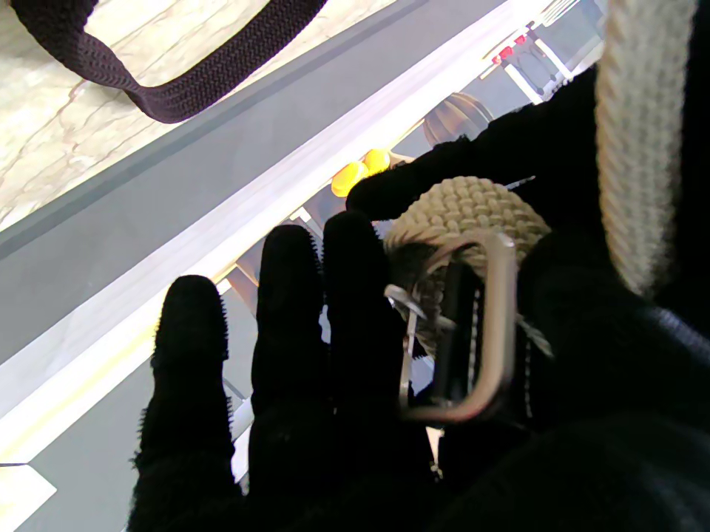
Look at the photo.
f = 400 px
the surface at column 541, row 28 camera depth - 71.4 centimeters.
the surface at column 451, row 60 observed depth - 59.8 centimeters.
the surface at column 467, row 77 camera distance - 60.0 centimeters.
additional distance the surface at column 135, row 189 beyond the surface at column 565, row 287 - 31.0 centimeters.
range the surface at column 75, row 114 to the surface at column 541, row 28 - 76.2 centimeters.
